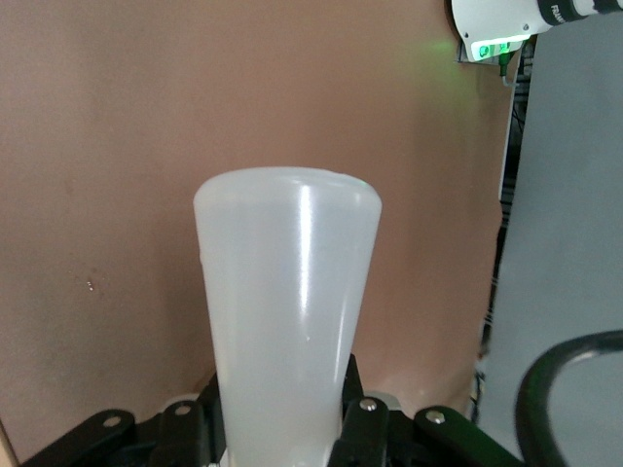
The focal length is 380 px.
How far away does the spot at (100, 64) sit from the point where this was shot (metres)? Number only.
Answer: 0.289
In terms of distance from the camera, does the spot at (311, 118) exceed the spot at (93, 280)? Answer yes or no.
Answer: Yes
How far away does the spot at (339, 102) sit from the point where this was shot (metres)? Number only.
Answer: 0.445
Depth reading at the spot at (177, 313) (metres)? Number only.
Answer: 0.381
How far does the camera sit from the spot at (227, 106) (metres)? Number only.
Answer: 0.361
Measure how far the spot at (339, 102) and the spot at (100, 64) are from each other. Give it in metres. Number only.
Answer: 0.251
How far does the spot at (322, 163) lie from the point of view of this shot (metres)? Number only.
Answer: 0.451
